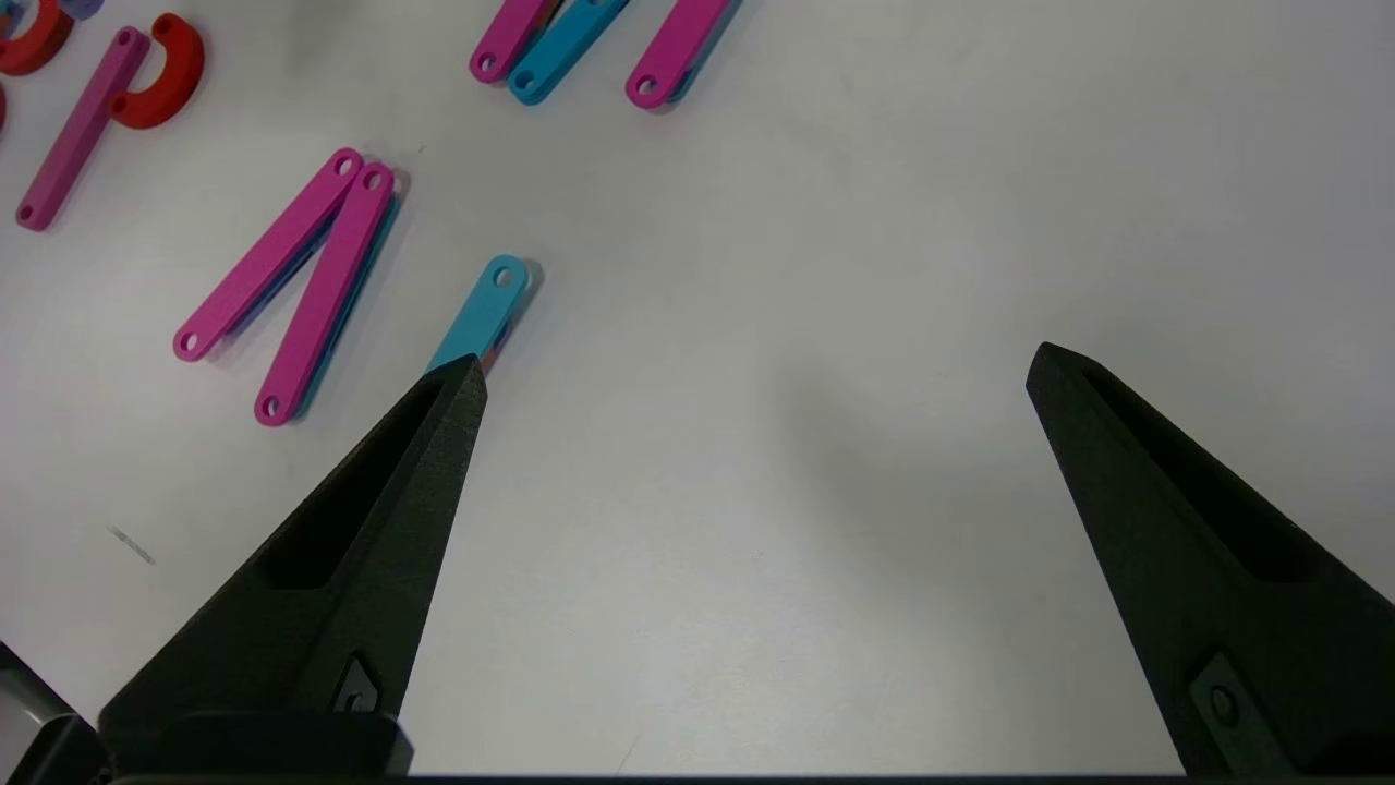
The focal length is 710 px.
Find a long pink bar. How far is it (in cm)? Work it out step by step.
Position in the image: (249, 279)
Endpoints: (180, 358), (359, 155)
Size in pixels = sqrt((359 - 180)^2 + (358 - 155)^2) = 271 px
Actual size ≈ 13.0 cm
Distance from the camera = focal length * actual size / size in pixels = 710 * 13.0 / 271 = 34.1 cm
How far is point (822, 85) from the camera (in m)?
0.289
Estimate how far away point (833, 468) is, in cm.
25.5
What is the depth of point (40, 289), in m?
0.385
